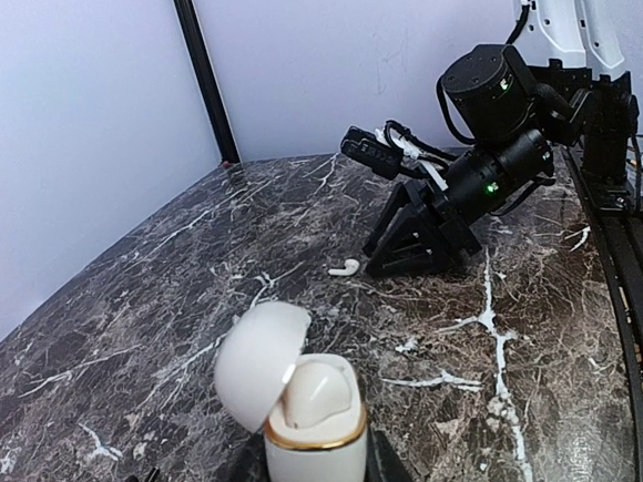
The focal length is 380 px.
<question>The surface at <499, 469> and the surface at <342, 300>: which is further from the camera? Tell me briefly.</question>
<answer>Looks like the surface at <342, 300>.</answer>
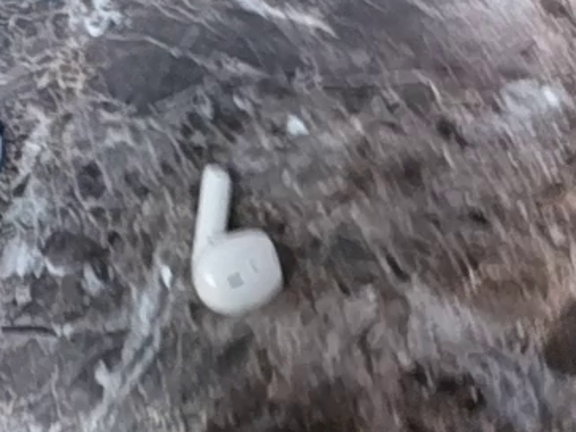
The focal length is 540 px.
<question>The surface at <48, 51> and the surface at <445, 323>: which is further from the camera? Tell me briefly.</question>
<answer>Looks like the surface at <48, 51>.</answer>
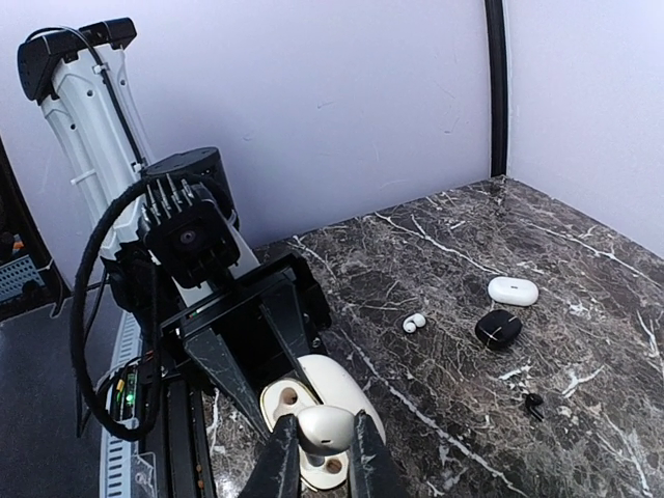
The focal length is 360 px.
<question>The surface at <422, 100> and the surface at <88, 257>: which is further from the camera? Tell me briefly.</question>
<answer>Looks like the surface at <422, 100>.</answer>
